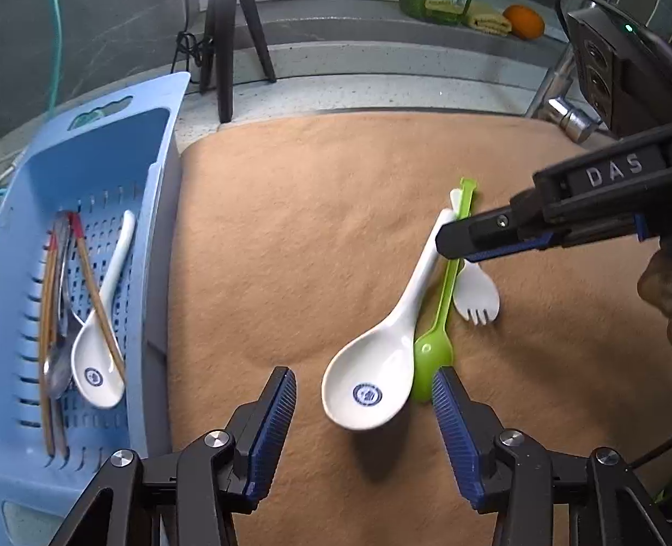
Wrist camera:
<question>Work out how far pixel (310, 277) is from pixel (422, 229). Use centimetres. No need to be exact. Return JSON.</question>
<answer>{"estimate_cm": 9}</answer>
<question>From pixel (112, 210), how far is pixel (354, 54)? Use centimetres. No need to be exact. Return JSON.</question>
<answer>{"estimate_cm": 35}</answer>
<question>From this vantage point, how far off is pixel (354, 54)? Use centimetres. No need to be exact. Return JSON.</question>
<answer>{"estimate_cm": 38}</answer>
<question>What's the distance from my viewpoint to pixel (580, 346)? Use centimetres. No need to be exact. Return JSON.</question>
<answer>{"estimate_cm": 19}</answer>
